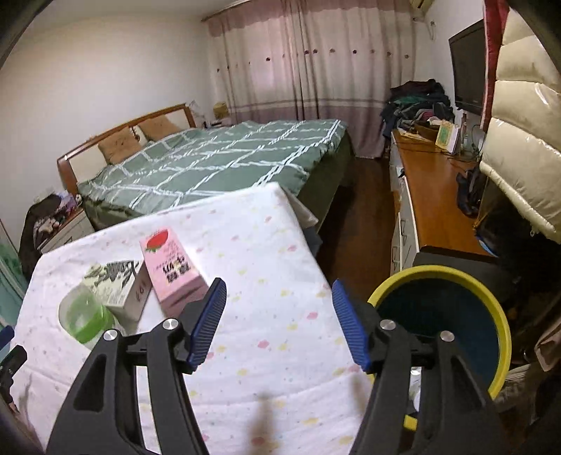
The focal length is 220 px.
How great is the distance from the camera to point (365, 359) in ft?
0.203

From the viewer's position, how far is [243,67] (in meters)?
2.416

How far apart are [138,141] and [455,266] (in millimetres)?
2772

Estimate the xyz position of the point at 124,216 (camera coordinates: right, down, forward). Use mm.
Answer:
(-831, -67, 952)

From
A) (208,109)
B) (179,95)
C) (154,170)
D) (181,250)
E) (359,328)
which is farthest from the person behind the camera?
(208,109)

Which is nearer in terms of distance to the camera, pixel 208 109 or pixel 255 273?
pixel 255 273

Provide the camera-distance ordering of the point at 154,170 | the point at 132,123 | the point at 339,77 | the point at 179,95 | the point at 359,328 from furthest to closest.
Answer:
the point at 179,95, the point at 339,77, the point at 132,123, the point at 154,170, the point at 359,328

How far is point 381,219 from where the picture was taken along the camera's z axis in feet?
5.127

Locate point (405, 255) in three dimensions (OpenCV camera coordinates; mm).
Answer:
(428, 90, 633)

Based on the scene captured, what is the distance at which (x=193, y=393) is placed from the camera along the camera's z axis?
12.6cm

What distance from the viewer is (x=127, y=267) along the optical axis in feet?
0.699

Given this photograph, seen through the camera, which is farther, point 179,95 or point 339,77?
point 179,95

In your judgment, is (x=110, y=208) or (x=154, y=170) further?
(x=154, y=170)

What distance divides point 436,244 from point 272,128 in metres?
1.665

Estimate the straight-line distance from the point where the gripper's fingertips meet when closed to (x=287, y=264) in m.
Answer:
0.102

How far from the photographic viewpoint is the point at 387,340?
2.56 inches

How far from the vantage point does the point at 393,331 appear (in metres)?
0.068

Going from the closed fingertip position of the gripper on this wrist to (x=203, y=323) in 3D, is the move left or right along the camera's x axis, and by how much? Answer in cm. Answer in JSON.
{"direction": "left", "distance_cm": 3.2}

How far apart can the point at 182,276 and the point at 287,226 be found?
14.3 cm

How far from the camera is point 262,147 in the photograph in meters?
1.267

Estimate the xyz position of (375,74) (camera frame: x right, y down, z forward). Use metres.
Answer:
(1.153, -1.836, 1.876)

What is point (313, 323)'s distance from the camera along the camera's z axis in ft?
0.565

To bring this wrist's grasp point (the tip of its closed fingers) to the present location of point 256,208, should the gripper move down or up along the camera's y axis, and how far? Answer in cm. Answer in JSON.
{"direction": "up", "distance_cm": 6.6}

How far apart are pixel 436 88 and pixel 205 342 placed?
8.235ft

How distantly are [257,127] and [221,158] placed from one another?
34.27 inches

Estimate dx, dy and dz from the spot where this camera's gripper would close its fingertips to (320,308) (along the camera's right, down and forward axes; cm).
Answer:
(3.7, 3.5, 5.5)

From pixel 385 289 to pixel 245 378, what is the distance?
0.196m
